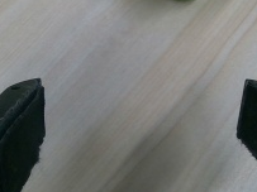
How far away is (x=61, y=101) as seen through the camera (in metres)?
0.137

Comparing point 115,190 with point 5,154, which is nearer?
point 5,154

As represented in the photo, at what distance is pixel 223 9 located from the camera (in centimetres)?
14.7

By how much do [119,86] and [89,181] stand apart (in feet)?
0.156

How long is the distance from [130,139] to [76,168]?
2.9 centimetres

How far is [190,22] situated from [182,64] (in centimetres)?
2.4

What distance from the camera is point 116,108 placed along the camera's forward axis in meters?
0.137

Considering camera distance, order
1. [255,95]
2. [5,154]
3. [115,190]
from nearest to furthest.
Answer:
[5,154] < [255,95] < [115,190]

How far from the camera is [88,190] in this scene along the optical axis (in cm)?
13.0

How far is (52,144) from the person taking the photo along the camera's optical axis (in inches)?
5.26

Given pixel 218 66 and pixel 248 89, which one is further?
pixel 218 66

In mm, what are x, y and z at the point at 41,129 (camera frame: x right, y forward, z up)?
(-29, 91, -11)

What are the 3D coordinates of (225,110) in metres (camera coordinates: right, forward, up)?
(0.048, 0.137, -0.007)

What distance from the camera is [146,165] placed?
5.20 inches

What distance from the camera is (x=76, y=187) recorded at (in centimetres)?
13.0

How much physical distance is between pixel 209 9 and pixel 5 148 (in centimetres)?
12.4

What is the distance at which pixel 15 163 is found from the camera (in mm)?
73

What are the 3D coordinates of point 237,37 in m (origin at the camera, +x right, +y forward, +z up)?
(0.057, 0.144, 0.031)

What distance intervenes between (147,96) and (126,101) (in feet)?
0.036

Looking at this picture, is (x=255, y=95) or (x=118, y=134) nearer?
(x=255, y=95)

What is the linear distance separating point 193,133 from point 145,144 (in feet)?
0.078

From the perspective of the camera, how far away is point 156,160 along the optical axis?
0.435 ft

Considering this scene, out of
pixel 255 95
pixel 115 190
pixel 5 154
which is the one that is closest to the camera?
pixel 5 154
